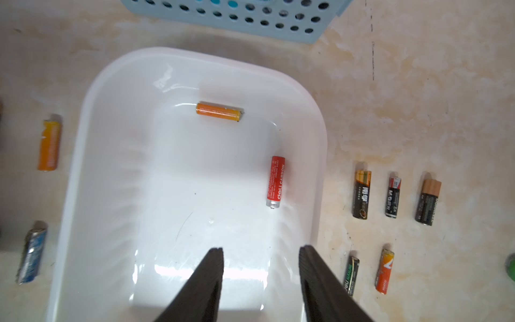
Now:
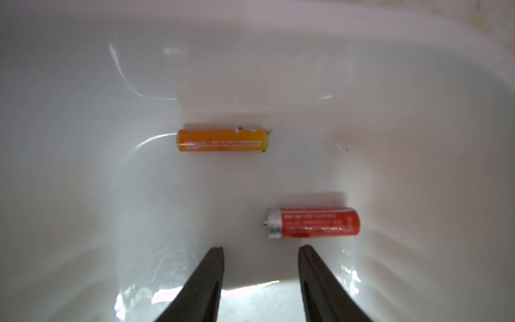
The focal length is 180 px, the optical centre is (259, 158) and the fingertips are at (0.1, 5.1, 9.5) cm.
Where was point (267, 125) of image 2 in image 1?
[241, 108]
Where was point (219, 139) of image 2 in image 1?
[216, 110]
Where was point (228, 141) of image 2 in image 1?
[221, 112]
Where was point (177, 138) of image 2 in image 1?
[196, 107]
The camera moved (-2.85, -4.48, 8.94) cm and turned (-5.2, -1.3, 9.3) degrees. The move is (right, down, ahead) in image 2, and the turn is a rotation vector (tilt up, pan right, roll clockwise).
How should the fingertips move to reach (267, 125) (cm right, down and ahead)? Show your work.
In image 1: (241, 108)
Lens distortion: small, but non-square pixels can throw off triangulation
Estimated depth ≈ 9.6 cm
Right of the camera ≈ 0.4 cm
Down from the camera ≈ -1.6 cm
Offset = (right, down, depth) - fingertips = (0.4, -1.6, 9.6) - (0.1, 5.1, 9.5) = (0.3, -6.7, 0.1) cm
Between the fingers? no
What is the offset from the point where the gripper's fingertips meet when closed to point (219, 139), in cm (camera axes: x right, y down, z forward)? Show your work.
In image 1: (216, 110)
Lens distortion: small, but non-square pixels can throw off triangulation
Estimated depth ≈ 8.7 cm
Right of the camera = (x - centre x) * depth / focal length = (219 - 259) * 8.7 / 180 = -1.9 cm
Down from the camera = (y - centre y) * depth / focal length = (139 - 158) * 8.7 / 180 = -0.9 cm
Offset = (right, down, depth) - fingertips = (-1.9, -0.9, 8.7) - (0.1, 5.1, 9.5) = (-2.0, -6.0, -0.8) cm
Between the fingers? no
